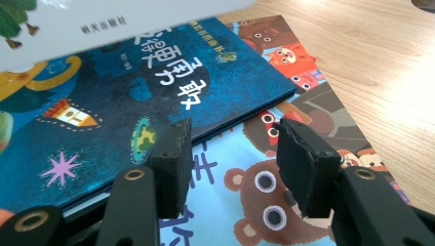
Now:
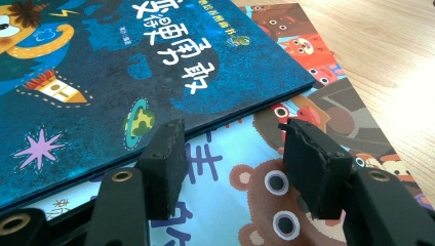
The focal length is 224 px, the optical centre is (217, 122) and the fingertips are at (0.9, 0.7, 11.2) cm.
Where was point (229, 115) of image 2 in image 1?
[220, 126]
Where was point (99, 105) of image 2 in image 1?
[107, 126]
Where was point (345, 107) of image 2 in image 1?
[325, 109]
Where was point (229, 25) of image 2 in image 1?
[217, 43]
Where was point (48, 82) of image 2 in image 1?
[63, 110]
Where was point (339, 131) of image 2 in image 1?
[320, 131]
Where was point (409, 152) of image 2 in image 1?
[389, 144]
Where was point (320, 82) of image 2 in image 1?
[302, 88]
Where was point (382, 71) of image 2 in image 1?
[363, 71]
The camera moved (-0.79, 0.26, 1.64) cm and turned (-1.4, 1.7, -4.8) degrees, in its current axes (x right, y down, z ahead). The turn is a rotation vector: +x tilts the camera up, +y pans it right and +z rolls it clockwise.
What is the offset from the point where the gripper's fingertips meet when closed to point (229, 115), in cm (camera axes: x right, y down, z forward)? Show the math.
Match in image 1: (220, 126)
Lens distortion: small, but the shift is too small to rely on once the turn is undone
Depth by eye ≈ 11.6 cm
Right of the camera = (x - centre x) × depth / focal length = (229 - 217) × 11.6 / 224 = 0.6 cm
Down from the camera = (y - centre y) × depth / focal length = (115 - 122) × 11.6 / 224 = -0.4 cm
Offset = (right, down, depth) - fingertips = (0.6, -0.4, 11.6) - (0.9, 0.7, 11.2) = (-0.3, -1.1, 0.4) cm
Would the fingertips close on that exact spot? maybe
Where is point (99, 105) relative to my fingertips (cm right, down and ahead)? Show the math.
Match in image 1: (107, 126)
Lens distortion: small
Corrected for the turn = (107, 126) rotated by (1.4, -1.7, 4.8) degrees = (99, 111)
Parallax in y = 111 - 105 = 6 px, too small to triangulate
Depth by eye ≈ 11.8 cm
Right of the camera = (x - centre x) × depth / focal length = (99 - 217) × 11.8 / 224 = -6.2 cm
Down from the camera = (y - centre y) × depth / focal length = (105 - 122) × 11.8 / 224 = -0.9 cm
Offset = (right, down, depth) - fingertips = (-6.2, -0.9, 11.8) - (0.9, 0.7, 11.2) = (-7.1, -1.6, 0.6) cm
Would the fingertips close on that exact spot? no
